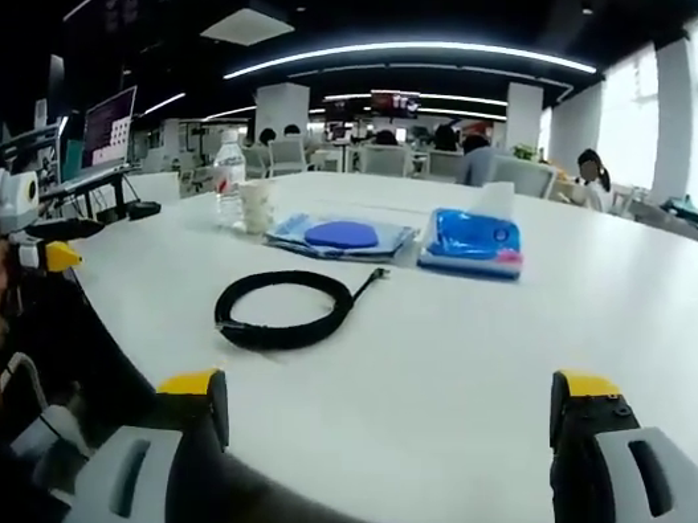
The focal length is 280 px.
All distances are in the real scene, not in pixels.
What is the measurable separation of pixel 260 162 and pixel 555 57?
4.730 meters

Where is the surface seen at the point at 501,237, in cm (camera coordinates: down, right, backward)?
(-3.0, 19.1, -31.7)

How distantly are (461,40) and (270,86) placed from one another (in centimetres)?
397.0

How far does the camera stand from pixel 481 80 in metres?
4.578

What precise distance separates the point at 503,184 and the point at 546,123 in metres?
6.907

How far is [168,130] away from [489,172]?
623.5 centimetres

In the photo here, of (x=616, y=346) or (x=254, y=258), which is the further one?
(x=254, y=258)

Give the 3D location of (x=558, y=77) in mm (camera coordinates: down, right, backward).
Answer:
(-3557, 3878, -3356)

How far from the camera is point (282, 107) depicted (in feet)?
17.202

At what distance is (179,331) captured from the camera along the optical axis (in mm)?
217

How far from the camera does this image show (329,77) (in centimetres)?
529.2

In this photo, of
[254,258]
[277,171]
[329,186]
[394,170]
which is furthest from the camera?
[277,171]

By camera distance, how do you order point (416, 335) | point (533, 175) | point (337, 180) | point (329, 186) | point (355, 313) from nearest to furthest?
1. point (416, 335)
2. point (355, 313)
3. point (329, 186)
4. point (337, 180)
5. point (533, 175)

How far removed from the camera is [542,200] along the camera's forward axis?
925 millimetres

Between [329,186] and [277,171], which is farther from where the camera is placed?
[277,171]

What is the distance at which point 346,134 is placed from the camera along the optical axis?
3836 millimetres

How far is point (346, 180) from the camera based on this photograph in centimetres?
107.3

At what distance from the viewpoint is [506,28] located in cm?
239.2

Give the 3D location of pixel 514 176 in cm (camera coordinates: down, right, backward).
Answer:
(-45.2, 87.0, -125.6)

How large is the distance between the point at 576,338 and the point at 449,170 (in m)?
2.806

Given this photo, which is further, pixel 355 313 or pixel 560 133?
pixel 560 133

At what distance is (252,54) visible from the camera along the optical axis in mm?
3881

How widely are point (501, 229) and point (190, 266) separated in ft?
1.365
